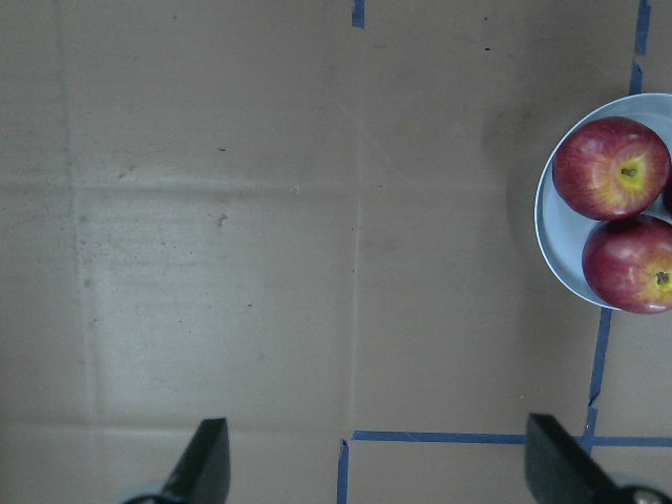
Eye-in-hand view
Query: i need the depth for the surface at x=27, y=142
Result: 42.0 centimeters.
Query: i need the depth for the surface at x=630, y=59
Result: 40.8 centimeters.
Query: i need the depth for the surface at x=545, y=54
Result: 40.8 centimeters.
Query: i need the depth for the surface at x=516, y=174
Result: 42.7 centimeters.
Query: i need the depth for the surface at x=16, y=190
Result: 42.8 centimeters.
